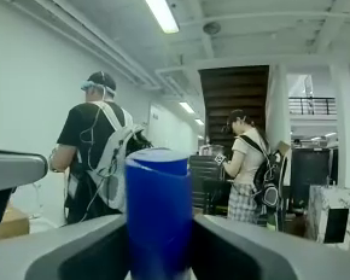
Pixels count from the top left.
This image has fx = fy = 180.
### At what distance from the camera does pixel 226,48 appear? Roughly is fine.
About 2.8 meters

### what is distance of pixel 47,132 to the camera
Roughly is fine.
About 2.0 meters

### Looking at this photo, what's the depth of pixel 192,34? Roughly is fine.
About 2.4 meters

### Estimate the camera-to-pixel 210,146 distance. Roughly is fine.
About 4.1 meters

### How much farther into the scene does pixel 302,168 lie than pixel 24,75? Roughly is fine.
About 1.0 meters

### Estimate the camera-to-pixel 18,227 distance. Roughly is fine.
About 0.9 meters

